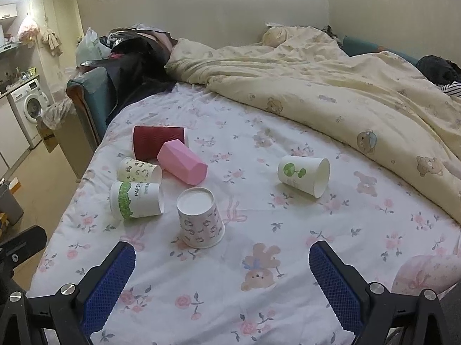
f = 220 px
For someone behind the camera facing the same way, is the dark red ribbed paper cup seen at (149, 139) on their right-hand side?
no

If a point cloud filter discards everything nearer than a cutoff distance, which of the patterned white paper cup seen at (202, 225) or the dark red ribbed paper cup seen at (149, 139) could survive while the other is cut?
the dark red ribbed paper cup

